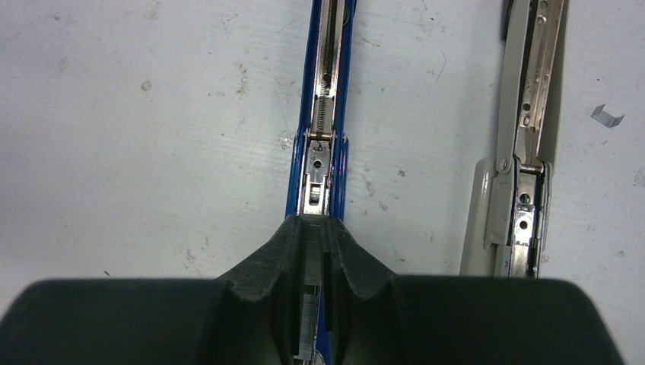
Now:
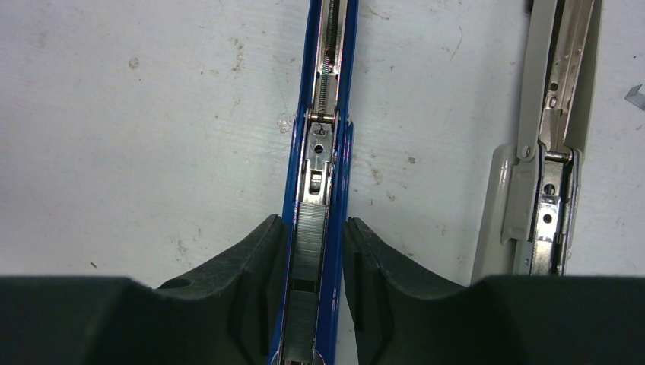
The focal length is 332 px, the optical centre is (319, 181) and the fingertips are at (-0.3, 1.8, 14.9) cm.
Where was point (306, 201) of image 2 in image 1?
[307, 211]
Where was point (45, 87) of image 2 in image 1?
[63, 108]
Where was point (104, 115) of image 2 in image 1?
[118, 133]
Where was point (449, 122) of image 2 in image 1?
[435, 138]
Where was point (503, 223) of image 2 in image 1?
[486, 230]
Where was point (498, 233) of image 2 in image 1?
[481, 238]
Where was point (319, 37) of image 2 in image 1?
[317, 64]
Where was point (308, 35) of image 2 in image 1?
[307, 62]
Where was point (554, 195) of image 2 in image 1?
[529, 204]
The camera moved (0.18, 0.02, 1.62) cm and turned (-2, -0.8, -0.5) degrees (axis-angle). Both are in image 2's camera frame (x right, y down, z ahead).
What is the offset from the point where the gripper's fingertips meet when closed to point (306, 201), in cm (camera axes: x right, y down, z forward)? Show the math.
Match in image 1: (307, 211)
Lens distortion: small
With the camera's turn undone = (307, 211) rotated by (2, 0.8, 0.5) degrees = (311, 199)
Disparity in x = 311 - 306 = 5 px, too small to triangulate
Depth ≈ 15.2 cm
Right of the camera = (x - centre x) * depth / focal length = (306 - 319) * 15.2 / 332 = -0.6 cm
Down from the camera = (y - centre y) * depth / focal length = (201 - 181) * 15.2 / 332 = 0.9 cm
From the fingertips = (right, down, depth) - fingertips = (-0.6, 0.9, 15.2) - (-0.3, 1.8, 14.9) = (-0.3, -0.9, 0.3) cm
Between the fingers? maybe
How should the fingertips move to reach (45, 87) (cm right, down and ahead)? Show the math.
Match in image 1: (63, 108)
Lens distortion: small
With the camera's turn undone = (63, 108) rotated by (2, 0.8, 0.5) degrees = (69, 94)
Disparity in x = 69 - 45 = 24 px
Pixels from centre = 69 - 319 = -250 px
Depth = (focal length * move right - pixels from centre * move ahead) / disparity = (332 * 0.18 - (-250) * 1.62) / 24 = (59.76 - (-405)) / 24 = 464.76 / 24 = 19.4 cm
Right of the camera ≈ -16.4 cm
Down from the camera ≈ -5.7 cm
From the fingertips = (right, down, depth) - fingertips = (-16.4, -5.7, 19.4) - (-0.3, 1.8, 14.9) = (-16.1, -7.5, 4.5) cm
Between the fingers? no
